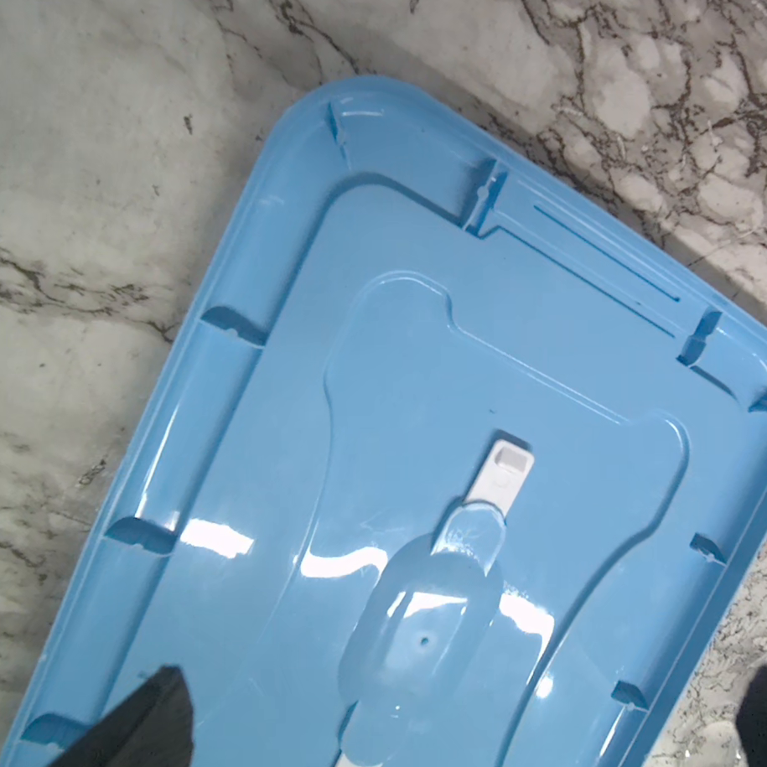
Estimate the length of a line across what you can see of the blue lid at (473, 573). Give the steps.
True span ≈ 25.1 cm
Edges: (140, 423), (692, 673)
Span in the image = √((692 − 140)² + (673 − 423)²) = 606 px
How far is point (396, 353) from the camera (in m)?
0.201
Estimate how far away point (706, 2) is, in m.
0.209
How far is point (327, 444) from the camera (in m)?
0.202
